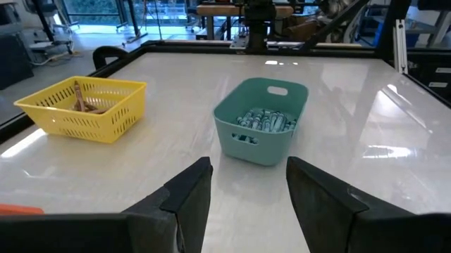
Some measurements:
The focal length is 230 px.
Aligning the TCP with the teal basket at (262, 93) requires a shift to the right.
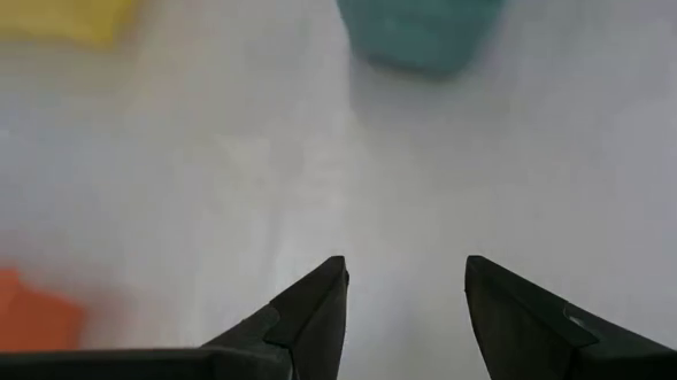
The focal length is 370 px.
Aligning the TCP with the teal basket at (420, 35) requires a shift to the right.
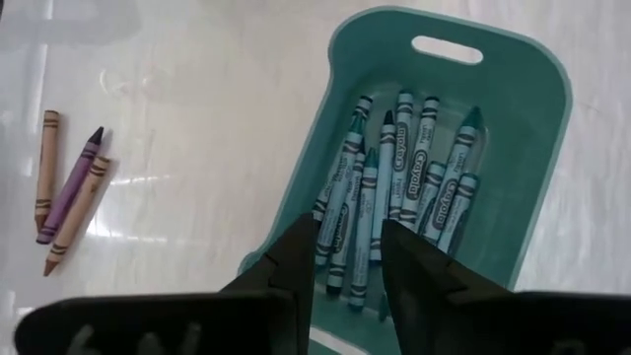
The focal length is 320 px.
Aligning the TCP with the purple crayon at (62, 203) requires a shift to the left.
